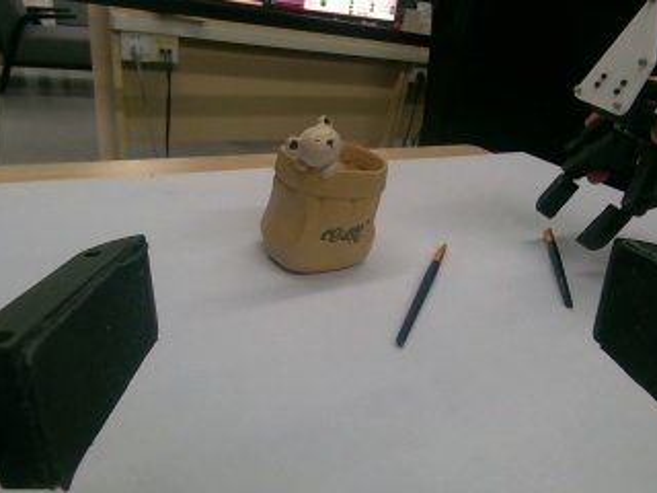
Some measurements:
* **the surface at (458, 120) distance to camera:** 61.3 in
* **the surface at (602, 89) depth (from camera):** 13.2 in
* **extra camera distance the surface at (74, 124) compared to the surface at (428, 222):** 89.2 in
